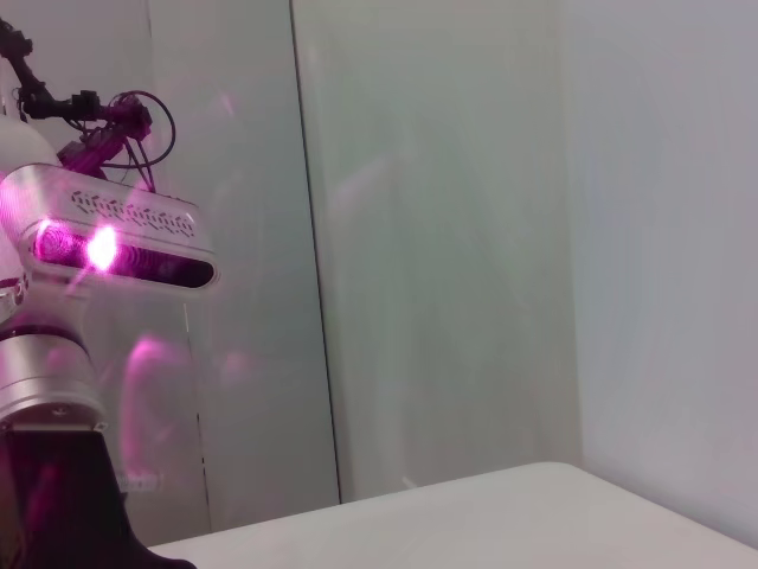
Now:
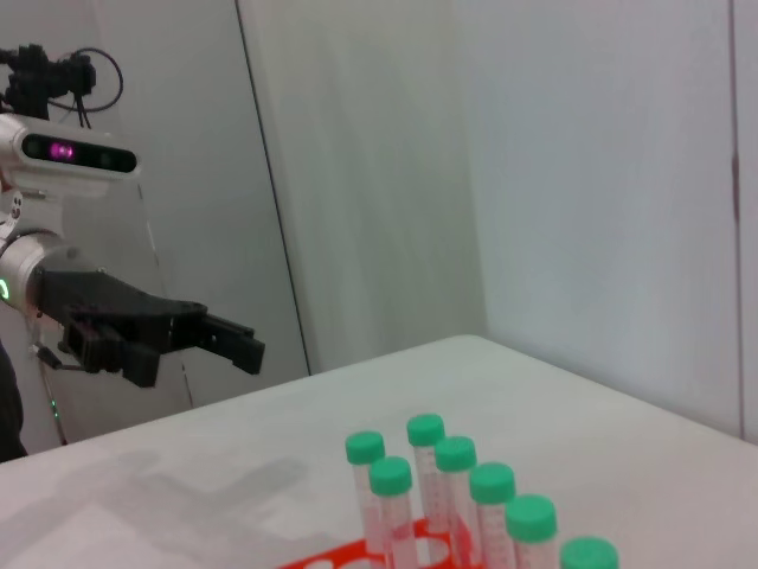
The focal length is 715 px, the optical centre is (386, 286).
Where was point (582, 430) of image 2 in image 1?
out of view
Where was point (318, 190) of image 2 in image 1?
[367, 276]
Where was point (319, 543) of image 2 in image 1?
out of view
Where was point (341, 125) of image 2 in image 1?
[400, 207]
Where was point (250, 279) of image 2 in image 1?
[285, 367]
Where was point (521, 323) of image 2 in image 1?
[631, 450]
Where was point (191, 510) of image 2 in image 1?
out of view
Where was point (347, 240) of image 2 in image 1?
[396, 331]
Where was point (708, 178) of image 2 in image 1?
out of view
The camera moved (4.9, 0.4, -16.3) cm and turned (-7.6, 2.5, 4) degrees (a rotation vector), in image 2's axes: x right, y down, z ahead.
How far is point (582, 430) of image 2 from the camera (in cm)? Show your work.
In image 1: out of view, so can't triangulate
Depth ≈ 68.4 cm
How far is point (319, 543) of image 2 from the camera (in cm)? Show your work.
In image 1: out of view, so can't triangulate
Depth ≈ 57.1 cm
